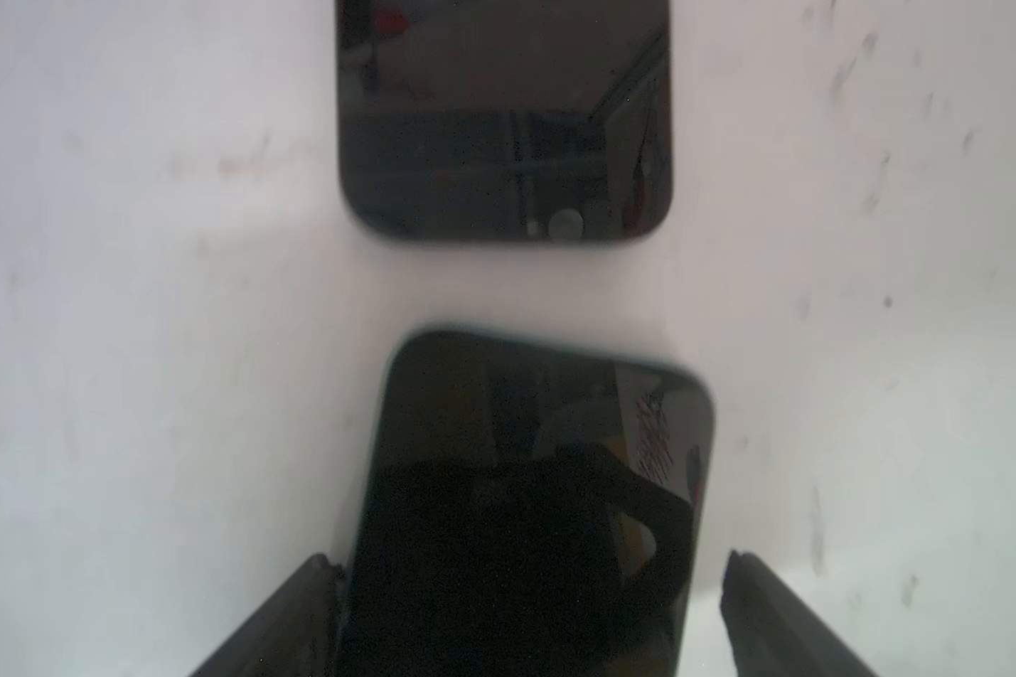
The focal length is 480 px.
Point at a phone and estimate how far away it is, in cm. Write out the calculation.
Location: (522, 513)
Opposite edges: (358, 527), (687, 586)
Apparent size = √((687 - 358)² + (586 - 527)²) = 334 px
Actual size ≈ 7.0 cm
Depth = focal length × actual size / apparent size = 480 × 7.0 / 334 = 10.1 cm
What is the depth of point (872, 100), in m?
0.13
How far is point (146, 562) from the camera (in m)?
0.09
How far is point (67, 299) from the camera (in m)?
0.09
